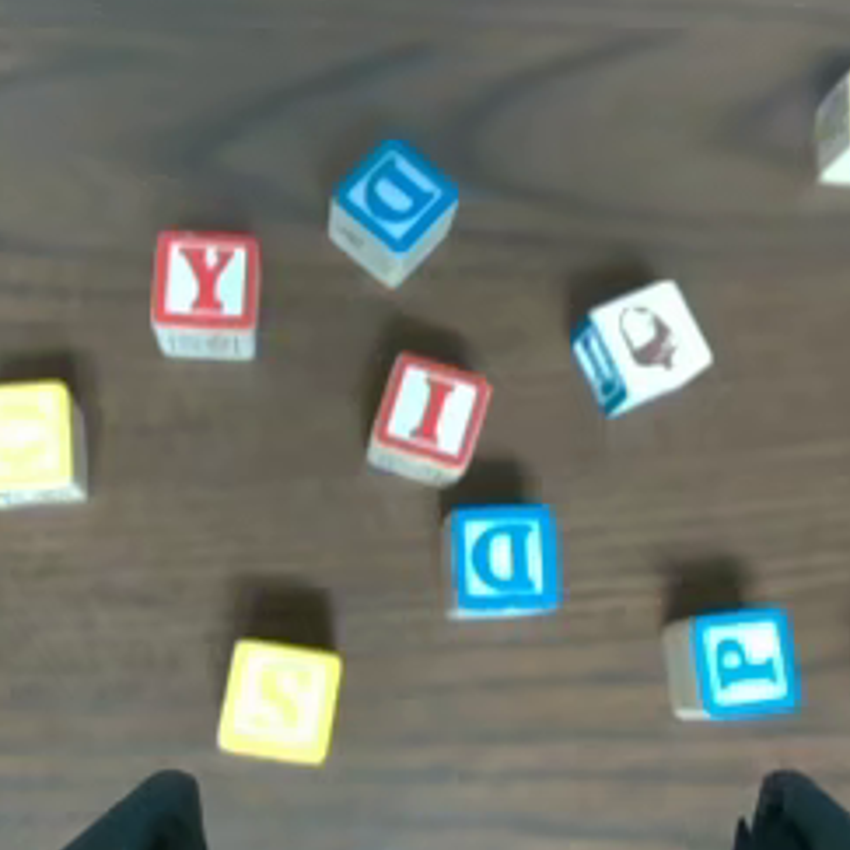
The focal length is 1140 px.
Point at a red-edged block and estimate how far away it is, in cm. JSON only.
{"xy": [204, 260], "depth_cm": 34.1}
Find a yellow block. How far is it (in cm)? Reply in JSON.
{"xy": [285, 683], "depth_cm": 31.7}
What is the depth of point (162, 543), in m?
0.351
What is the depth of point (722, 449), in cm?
38.7
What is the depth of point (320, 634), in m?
0.351
